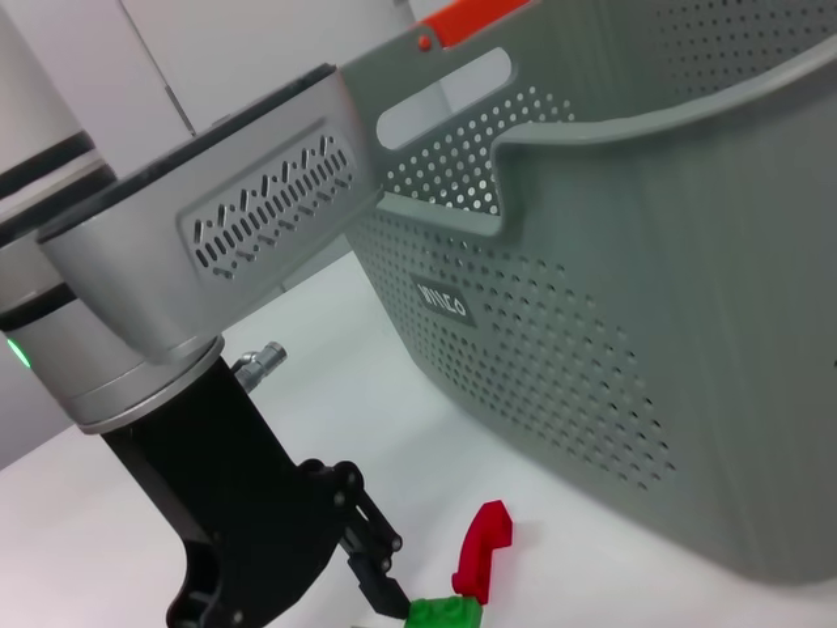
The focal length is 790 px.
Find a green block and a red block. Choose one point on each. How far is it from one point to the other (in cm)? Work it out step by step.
Green block: at (449, 609), depth: about 34.4 cm
Red block: at (489, 533), depth: about 37.3 cm
Offset in the image plane: about 3.2 cm
Depth offset = 37.3 - 34.4 = 2.9 cm
Total distance = sqrt(offset in the image plane^2 + depth offset^2) = sqrt(3.2^2 + 2.9^2) = 4.3 cm
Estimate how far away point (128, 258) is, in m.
0.224
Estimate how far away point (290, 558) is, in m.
0.291
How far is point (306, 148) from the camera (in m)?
0.264
